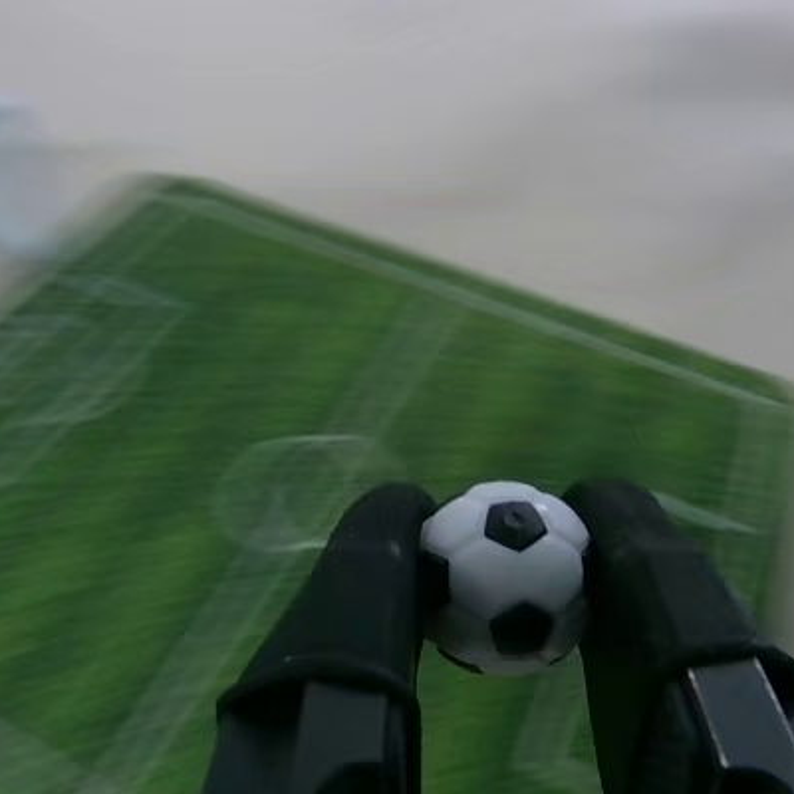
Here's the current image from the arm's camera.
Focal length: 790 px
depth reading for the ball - 84 millimeters
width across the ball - 16 millimeters
